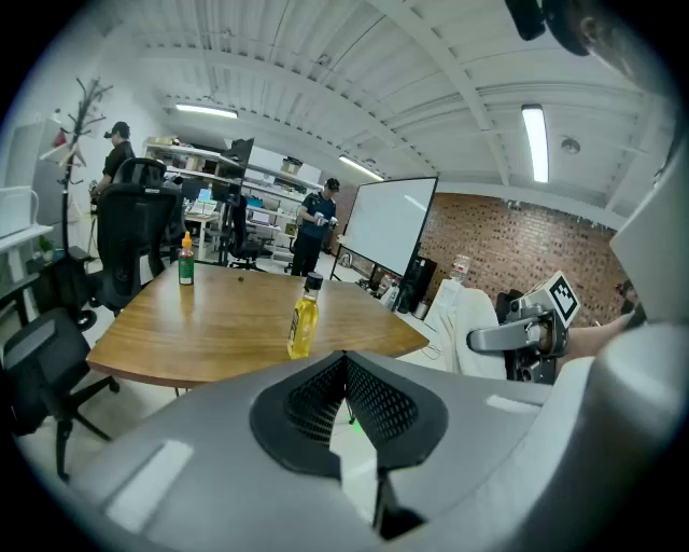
Question: Work out how far the bottle near x=304, y=318 is from the camera's viewpoint.
Answer: 32 centimetres.

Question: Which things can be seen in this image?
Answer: A wooden table, bottles, black office chairs, a coat rack, a whiteboard, shelves, people, ceiling lights and gripper jaws.

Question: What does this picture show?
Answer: A wide-angle view from a gripper facing a wooden table with bottles on it, in a workshop-like office with people in the background.

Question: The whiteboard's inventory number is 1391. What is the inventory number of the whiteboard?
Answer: It is 1391.

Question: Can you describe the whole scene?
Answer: A dark two-jawed gripper points toward a wooden table holding a bottle of yellow liquid and a smaller bottle with an orange top. Behind it are black office chairs, cluttered shelves, a whiteboard and people in dark clothes and caps. The room has a white ceiling with long lights and a brick wall on the right.

